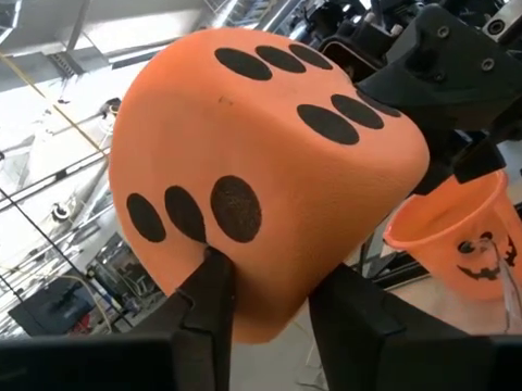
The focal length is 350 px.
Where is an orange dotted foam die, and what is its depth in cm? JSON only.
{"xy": [268, 162], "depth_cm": 7.9}
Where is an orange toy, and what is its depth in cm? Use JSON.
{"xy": [422, 226], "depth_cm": 47.0}
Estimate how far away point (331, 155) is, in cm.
7.6
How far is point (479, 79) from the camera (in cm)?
13.7
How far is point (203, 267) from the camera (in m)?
0.090
